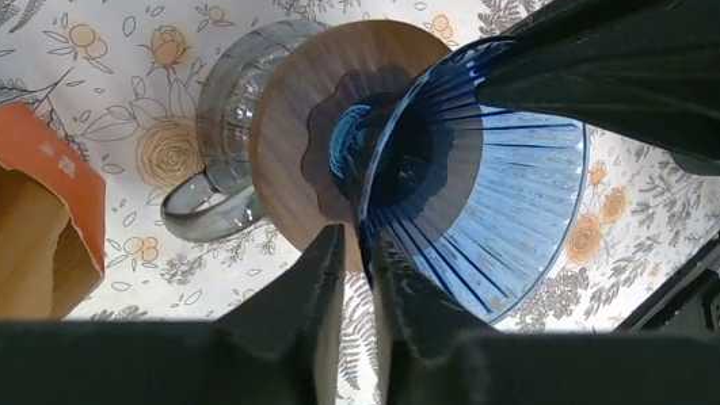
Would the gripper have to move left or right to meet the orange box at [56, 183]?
left
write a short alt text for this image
A gripper holds a ribbed, translucent blue piece over a round brown disc and a clear handled glass.
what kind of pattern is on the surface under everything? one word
Floral
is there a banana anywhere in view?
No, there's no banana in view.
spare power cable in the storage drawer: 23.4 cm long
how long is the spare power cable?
The spare power cable is 23.4 cm long.
